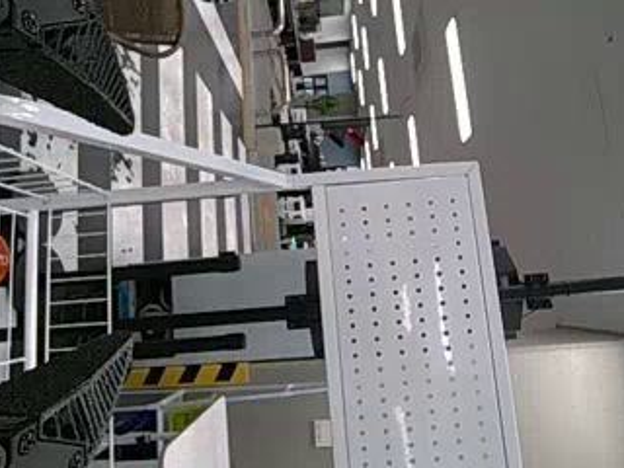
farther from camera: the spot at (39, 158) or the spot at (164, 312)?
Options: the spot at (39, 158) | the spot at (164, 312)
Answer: the spot at (164, 312)
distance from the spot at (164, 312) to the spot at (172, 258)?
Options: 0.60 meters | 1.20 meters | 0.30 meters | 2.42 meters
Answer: 1.20 meters
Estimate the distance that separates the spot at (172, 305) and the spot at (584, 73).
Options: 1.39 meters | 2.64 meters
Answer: 2.64 meters
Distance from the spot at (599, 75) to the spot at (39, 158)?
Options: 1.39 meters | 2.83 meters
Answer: 2.83 meters
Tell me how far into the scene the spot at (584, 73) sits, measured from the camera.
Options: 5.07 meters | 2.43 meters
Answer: 2.43 meters
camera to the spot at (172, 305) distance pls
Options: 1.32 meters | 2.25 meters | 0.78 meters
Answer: 2.25 meters
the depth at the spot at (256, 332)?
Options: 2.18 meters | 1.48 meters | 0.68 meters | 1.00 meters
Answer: 2.18 meters
